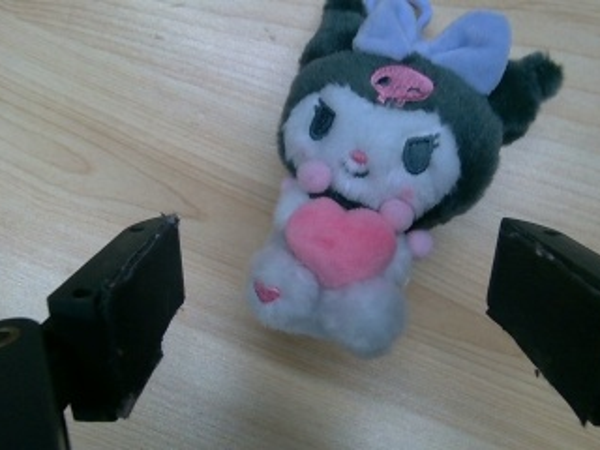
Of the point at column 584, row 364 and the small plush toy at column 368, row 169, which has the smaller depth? point at column 584, row 364
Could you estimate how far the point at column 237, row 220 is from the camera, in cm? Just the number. 16.2
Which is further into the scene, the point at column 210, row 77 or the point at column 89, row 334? point at column 210, row 77
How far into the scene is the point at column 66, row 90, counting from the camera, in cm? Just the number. 16.5
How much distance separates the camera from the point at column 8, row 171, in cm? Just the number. 16.2
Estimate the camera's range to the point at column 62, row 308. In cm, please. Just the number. 6.4
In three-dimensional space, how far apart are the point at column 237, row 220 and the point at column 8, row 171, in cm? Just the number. 9.4
